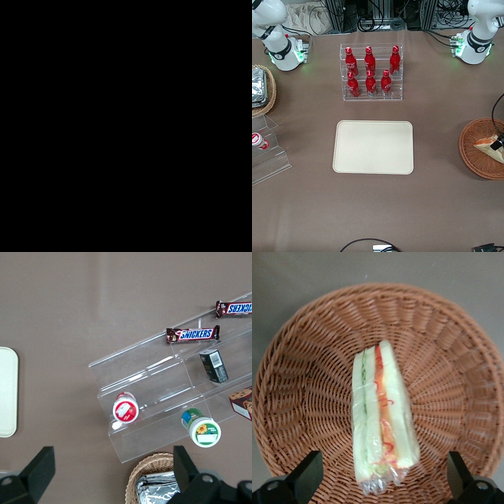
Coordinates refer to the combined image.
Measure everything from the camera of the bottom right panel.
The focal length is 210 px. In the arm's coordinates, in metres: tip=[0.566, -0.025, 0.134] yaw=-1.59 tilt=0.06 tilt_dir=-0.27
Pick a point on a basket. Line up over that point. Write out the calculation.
Basket: at (296, 394)
Where the gripper would land: (387, 448)
Gap right in the image ≈ -0.122 m
Gap up in the image ≈ 0.032 m
Image right, in the arm's axes = (cos(yaw), sin(yaw)) = (cos(-1.59), sin(-1.59)) = (-0.019, -1.000)
Image up, in the arm's axes = (-sin(yaw), cos(yaw)) = (1.000, -0.019)
Move = gap right × image right + gap up × image up = -0.122 × (-0.019, -1.000) + 0.032 × (1.000, -0.019) = (0.034, 0.121) m
Target = tip + move = (0.566, -0.025) + (0.034, 0.121) = (0.600, 0.096) m
Length of the move = √(0.034² + 0.121²) = 0.126 m
Already lined up (within 0.02 m)? 0.126 ≥ 0.02, so no
